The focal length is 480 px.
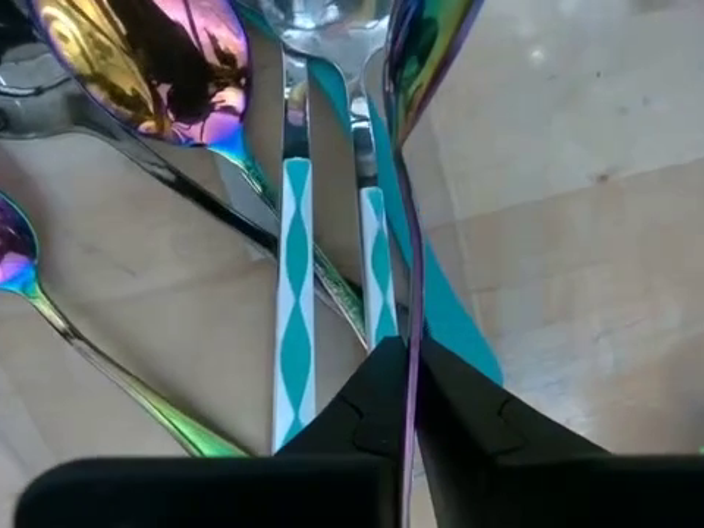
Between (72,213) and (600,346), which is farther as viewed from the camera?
(600,346)

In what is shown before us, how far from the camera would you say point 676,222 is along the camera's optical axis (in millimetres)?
159

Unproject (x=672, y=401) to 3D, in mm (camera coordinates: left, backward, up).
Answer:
(-133, -192, -57)

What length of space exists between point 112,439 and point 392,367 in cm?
10.1

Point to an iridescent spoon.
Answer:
(426,62)

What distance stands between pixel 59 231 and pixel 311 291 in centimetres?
6.2

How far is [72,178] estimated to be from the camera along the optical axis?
11.1 centimetres

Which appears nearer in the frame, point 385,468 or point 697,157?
point 385,468

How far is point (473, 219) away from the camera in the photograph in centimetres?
14.2

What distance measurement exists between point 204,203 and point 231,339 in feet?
0.136

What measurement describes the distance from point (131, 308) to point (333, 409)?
80mm

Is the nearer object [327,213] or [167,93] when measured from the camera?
[167,93]

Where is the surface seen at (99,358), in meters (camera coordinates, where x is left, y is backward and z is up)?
(0.070, -0.131, -0.026)

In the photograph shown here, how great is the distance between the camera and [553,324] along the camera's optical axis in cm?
16.3

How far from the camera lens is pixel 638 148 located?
0.145m

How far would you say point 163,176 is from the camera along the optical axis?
0.372 ft

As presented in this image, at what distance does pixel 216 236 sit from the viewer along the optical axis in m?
0.123

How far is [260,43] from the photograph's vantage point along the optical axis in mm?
110
